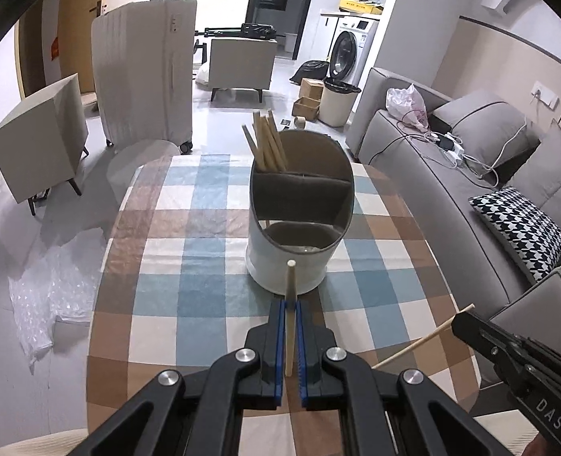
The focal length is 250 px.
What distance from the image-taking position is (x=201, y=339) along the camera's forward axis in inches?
10.44

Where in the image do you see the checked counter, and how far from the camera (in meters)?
(193,294), 0.302 meters

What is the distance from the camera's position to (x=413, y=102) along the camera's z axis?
868 millimetres

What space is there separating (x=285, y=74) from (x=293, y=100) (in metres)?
0.900

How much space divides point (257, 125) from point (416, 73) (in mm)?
1793

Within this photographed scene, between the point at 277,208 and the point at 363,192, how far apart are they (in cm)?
30.9

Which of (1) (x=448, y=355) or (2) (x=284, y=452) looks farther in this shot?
(1) (x=448, y=355)

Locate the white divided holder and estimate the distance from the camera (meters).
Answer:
[295, 230], 0.258 meters

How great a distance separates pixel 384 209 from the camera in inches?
19.09

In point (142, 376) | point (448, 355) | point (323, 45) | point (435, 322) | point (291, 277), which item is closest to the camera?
point (291, 277)

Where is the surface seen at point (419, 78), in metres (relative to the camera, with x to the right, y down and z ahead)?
(0.994, -1.118, 1.349)

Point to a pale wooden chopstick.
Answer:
[290,294]

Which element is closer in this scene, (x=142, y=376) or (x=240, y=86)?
(x=142, y=376)

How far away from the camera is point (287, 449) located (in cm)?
19.0

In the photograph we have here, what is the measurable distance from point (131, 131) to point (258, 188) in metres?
0.846

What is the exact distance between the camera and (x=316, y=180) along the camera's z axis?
10.29 inches

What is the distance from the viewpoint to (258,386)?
0.214 ft

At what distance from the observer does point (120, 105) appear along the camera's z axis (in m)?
0.744

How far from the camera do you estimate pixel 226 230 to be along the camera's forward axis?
1.251ft

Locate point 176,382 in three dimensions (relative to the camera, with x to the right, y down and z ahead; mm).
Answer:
(-33, 47, 60)
